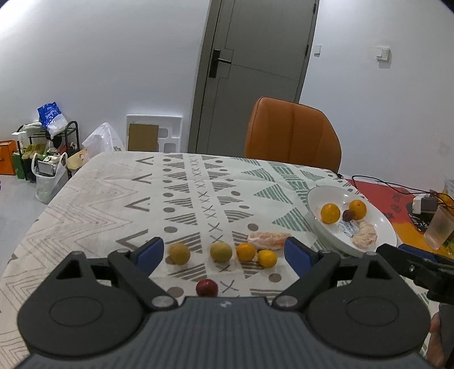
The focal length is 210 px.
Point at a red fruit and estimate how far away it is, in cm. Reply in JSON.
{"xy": [207, 287], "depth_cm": 20.4}
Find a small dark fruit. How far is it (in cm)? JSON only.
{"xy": [347, 215], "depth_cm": 37.1}
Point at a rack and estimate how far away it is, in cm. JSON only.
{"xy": [71, 128], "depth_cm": 138.2}
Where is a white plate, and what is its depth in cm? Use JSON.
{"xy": [322, 195], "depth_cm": 40.0}
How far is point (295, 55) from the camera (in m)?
1.451
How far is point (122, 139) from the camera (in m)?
1.567
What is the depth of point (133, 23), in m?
1.107
